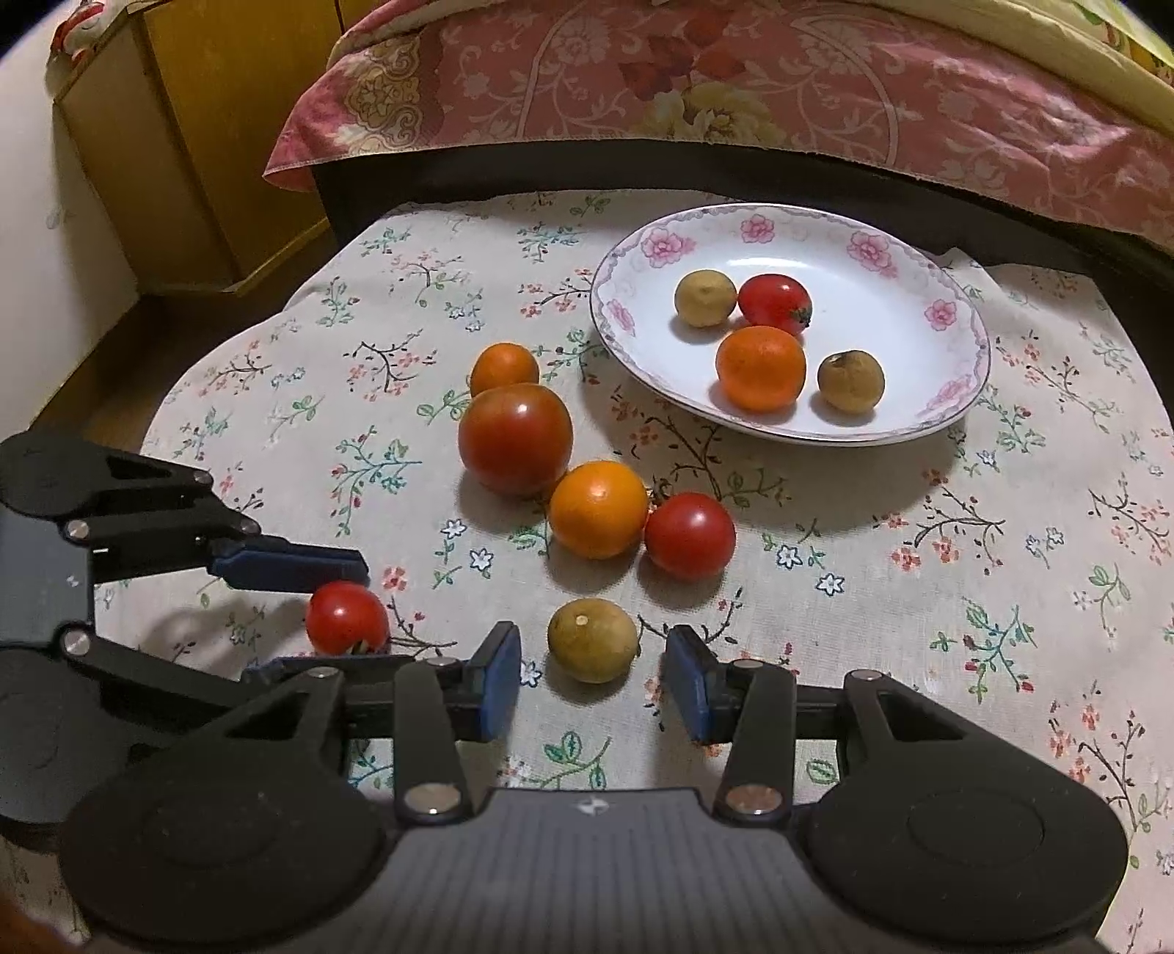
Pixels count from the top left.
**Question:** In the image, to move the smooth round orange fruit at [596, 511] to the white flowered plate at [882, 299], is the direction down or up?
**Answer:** Up

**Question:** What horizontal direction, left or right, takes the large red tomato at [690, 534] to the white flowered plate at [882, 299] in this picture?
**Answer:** Right

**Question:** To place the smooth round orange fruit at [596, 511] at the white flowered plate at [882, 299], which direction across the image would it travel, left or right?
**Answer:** Right

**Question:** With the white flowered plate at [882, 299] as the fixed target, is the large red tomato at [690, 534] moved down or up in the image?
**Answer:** Up

